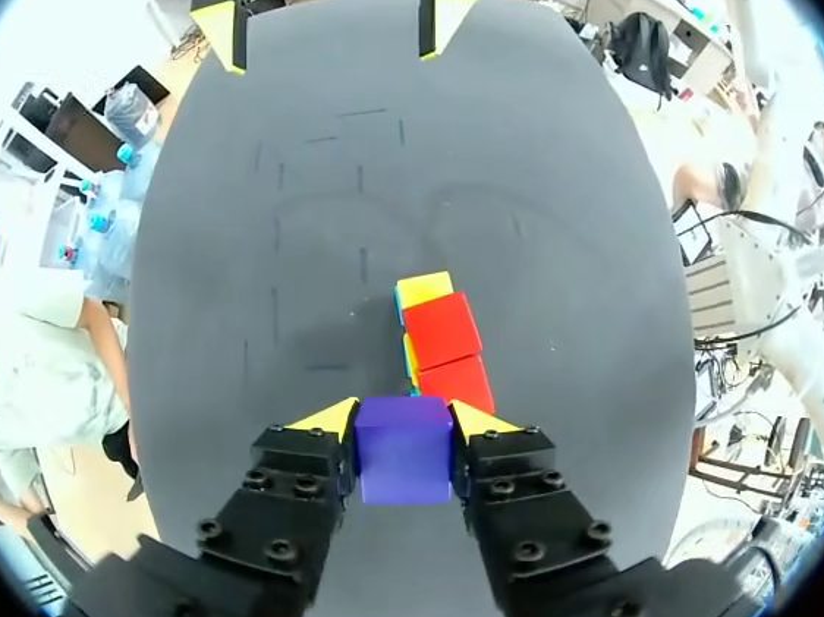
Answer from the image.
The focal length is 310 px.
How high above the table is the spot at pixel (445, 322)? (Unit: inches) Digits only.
4.6
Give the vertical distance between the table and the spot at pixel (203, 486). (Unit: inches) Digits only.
0.0
